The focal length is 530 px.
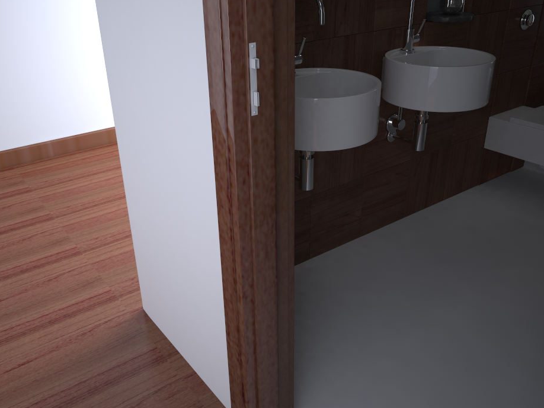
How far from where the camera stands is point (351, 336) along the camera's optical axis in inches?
75.0

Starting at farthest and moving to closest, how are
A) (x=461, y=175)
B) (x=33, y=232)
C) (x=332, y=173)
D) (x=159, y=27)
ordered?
(x=461, y=175) → (x=33, y=232) → (x=332, y=173) → (x=159, y=27)

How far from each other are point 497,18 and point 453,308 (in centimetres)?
147

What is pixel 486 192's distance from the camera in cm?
295

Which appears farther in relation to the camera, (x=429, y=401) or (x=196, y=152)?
(x=429, y=401)

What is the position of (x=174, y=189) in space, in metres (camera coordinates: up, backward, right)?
(0.04, -1.46, -0.27)

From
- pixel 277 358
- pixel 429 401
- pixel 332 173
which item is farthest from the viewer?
pixel 332 173

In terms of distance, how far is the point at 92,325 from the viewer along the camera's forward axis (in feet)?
6.47

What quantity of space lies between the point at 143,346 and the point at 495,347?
4.07ft

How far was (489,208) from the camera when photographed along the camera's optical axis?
2.78 metres

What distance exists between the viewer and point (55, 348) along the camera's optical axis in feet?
6.11

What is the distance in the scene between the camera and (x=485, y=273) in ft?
7.37

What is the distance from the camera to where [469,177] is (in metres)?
2.94

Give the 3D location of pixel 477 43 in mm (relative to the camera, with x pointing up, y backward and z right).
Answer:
(774, -2545, 989)

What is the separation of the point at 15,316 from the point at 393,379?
4.69 ft

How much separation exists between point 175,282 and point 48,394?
546 millimetres

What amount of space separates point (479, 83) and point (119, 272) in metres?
1.65

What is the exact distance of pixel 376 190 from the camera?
8.14 feet

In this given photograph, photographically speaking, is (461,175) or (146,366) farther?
(461,175)

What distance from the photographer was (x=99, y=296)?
2.13 metres

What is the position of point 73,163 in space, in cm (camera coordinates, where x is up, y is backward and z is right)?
(26, -342, -130)

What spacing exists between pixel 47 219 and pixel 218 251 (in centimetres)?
174

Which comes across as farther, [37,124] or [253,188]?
[37,124]
